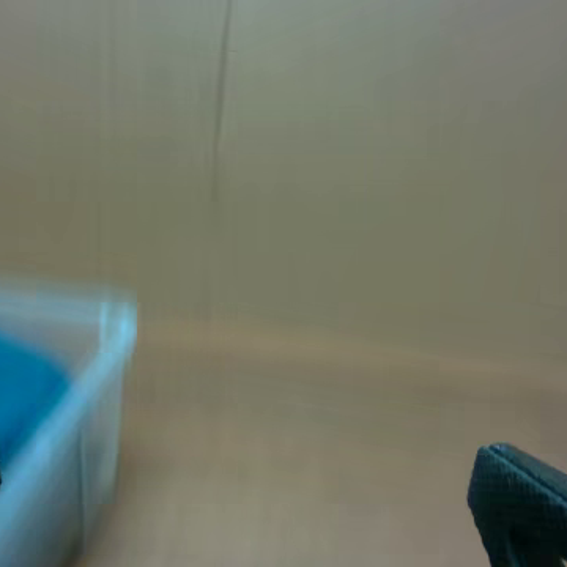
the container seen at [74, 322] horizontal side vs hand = Left.
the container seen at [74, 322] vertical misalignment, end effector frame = 120 mm down.
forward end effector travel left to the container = 271 mm.
